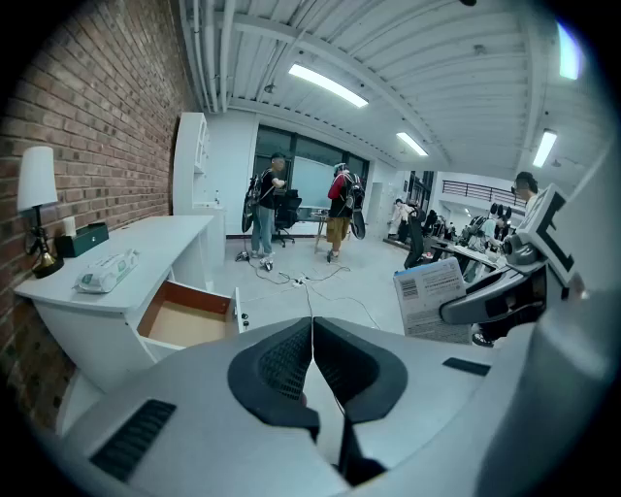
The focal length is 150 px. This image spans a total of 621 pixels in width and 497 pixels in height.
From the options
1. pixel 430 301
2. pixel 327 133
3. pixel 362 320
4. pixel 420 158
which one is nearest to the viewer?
pixel 430 301

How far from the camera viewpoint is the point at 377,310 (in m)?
1.413

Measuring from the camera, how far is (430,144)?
8.665ft

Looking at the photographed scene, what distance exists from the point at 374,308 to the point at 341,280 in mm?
612

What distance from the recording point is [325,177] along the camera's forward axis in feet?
13.306

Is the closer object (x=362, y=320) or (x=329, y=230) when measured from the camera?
(x=362, y=320)

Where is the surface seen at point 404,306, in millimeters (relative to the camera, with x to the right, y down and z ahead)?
(129, 84, 173)

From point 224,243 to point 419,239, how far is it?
109.64 inches

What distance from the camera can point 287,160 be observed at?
341.1 centimetres

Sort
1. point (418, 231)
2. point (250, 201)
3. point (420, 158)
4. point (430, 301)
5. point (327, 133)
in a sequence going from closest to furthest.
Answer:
point (430, 301)
point (418, 231)
point (250, 201)
point (327, 133)
point (420, 158)

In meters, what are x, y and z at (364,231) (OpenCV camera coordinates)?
(0.874, -0.224, 2.285)

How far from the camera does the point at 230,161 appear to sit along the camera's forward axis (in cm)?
255.1

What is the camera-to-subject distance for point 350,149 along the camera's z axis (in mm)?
4032

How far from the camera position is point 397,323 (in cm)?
122.7

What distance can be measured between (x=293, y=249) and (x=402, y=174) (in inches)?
207.62

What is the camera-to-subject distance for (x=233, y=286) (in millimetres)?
1463

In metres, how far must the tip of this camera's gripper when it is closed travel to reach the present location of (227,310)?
0.663

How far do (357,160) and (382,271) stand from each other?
3921 mm

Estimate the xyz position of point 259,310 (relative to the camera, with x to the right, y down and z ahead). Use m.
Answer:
(-0.453, 0.581, 1.213)

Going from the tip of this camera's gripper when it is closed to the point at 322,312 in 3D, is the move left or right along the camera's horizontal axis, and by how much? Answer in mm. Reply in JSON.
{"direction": "right", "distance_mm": 109}

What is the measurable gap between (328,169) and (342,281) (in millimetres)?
3475

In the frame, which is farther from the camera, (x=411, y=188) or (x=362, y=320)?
(x=411, y=188)

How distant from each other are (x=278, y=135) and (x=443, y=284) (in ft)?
13.676

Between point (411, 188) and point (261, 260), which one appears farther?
point (411, 188)

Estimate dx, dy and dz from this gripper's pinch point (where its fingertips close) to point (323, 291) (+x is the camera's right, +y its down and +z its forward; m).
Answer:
(0.146, 0.483, 1.536)

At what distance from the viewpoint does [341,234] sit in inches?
94.05

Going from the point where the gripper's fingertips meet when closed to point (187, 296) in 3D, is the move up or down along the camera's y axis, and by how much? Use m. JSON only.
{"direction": "down", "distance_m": 0.169}
